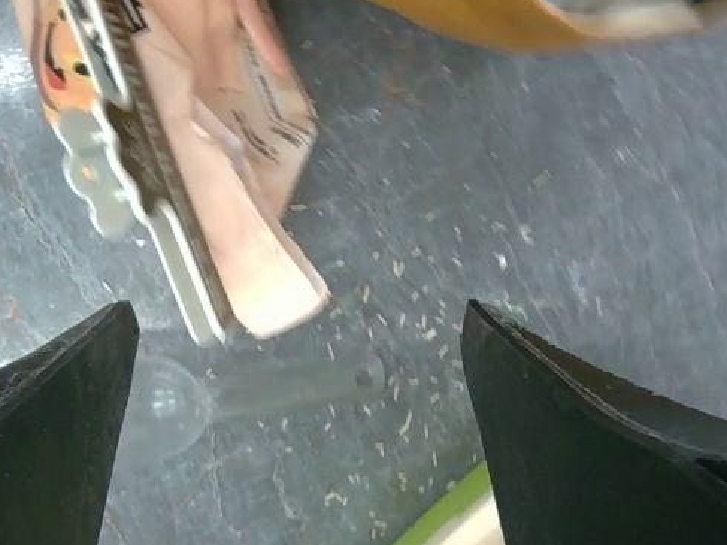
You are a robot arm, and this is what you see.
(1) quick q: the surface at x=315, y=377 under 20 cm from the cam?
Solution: nope
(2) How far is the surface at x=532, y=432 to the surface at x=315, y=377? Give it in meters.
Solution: approx. 0.322 m
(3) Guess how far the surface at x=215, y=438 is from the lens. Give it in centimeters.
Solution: approx. 41.3 cm
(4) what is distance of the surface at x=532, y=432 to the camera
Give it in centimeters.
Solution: approx. 10.8 cm
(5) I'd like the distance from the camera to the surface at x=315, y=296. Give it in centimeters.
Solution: approx. 27.1 cm
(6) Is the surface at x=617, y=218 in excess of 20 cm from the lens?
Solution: yep
